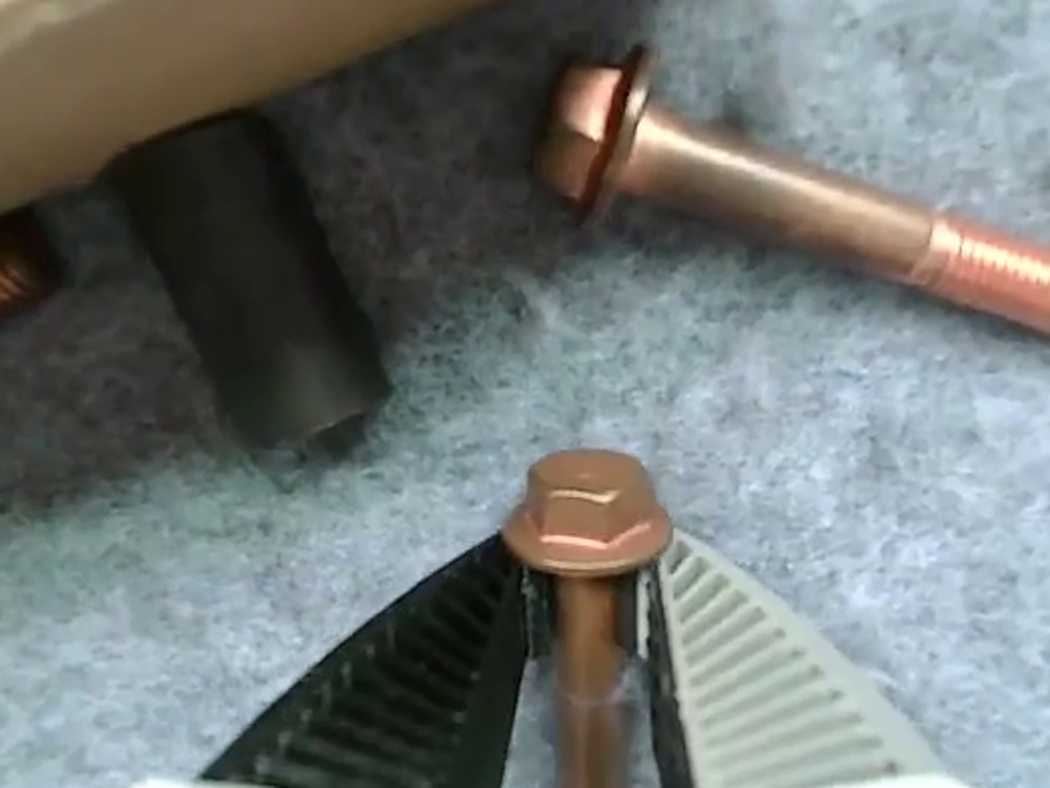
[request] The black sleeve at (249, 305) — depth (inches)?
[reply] 3.4 inches.
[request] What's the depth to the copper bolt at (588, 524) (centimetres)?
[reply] 10.4 centimetres.
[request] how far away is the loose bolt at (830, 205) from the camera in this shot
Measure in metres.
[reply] 0.095 metres.
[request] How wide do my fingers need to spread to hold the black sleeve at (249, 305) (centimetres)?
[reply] 1.6 centimetres.
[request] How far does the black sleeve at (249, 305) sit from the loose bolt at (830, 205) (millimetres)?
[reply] 59 millimetres.
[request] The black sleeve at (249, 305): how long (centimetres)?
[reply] 3.8 centimetres.
